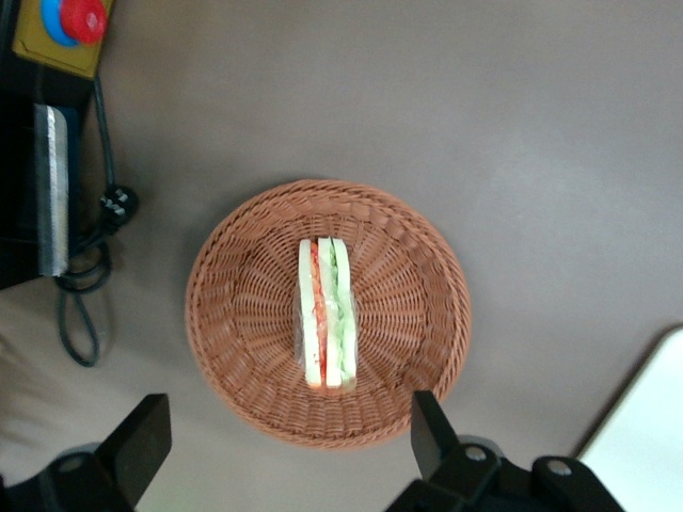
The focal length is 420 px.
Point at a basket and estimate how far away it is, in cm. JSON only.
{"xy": [415, 319], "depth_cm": 46.2}
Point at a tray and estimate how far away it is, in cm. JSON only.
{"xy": [651, 427], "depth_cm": 48.1}
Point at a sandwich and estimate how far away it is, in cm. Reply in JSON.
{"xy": [326, 313], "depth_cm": 38.6}
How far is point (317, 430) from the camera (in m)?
0.468
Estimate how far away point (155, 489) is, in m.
0.553
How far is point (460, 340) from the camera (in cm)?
41.8
